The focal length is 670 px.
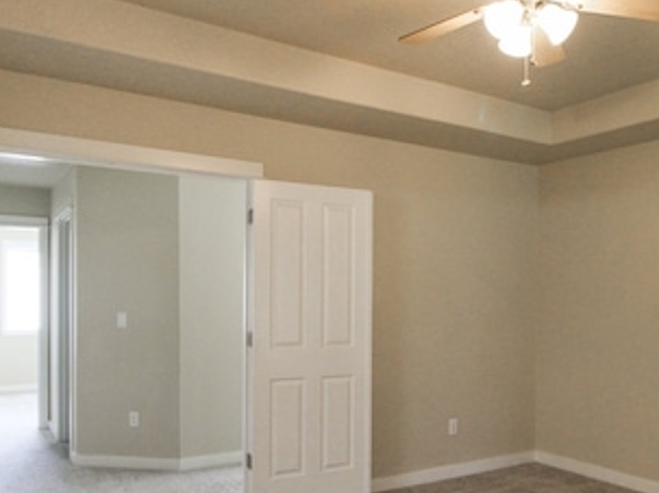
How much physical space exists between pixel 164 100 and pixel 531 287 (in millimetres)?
3156

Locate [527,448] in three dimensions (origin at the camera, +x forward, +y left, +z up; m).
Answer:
(5.33, -1.67, -1.71)

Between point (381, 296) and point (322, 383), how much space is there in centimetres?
82

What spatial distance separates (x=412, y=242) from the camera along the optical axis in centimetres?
499

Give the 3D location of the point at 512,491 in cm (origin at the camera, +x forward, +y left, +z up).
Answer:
(445, -129, -174)

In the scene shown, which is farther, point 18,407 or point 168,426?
point 18,407

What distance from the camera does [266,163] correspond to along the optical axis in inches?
178

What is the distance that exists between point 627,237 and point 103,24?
3.56 m

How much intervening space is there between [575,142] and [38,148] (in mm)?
3385

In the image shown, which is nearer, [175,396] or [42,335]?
[175,396]

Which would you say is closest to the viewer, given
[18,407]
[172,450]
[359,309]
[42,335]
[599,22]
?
[599,22]

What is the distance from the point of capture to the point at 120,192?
602 centimetres

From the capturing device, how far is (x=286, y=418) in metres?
4.30

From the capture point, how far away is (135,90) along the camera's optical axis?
4078mm

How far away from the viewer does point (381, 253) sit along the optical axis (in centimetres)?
489

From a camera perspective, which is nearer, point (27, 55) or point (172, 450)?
point (27, 55)

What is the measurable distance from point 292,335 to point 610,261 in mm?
2438

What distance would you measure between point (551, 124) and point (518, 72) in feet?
2.91

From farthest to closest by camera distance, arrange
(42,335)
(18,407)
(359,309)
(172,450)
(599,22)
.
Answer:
(18,407) > (42,335) > (172,450) > (359,309) > (599,22)

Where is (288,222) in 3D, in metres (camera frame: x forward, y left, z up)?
(4.42, 0.24, 0.14)

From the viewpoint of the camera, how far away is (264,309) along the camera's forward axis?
4294 millimetres

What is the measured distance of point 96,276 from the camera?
237 inches

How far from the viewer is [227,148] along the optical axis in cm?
438
